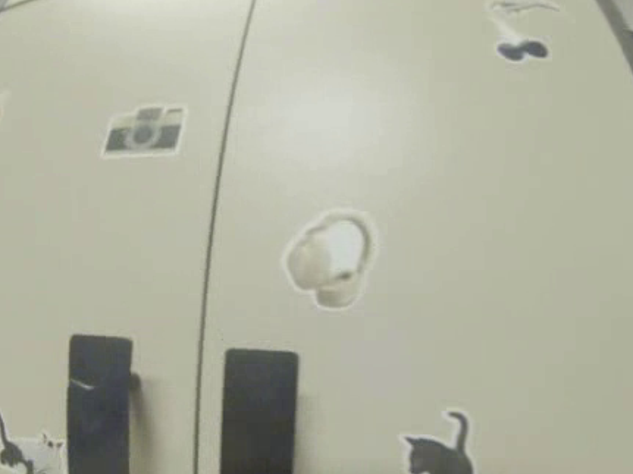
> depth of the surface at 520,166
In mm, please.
231 millimetres.
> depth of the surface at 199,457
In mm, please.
197 millimetres.
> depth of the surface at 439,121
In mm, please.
242 millimetres.
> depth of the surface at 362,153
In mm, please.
238 millimetres.
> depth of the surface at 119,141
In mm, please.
252 millimetres.
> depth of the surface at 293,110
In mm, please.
249 millimetres.
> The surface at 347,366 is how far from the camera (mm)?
206 millimetres.
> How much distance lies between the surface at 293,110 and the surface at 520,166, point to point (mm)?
124 millimetres.
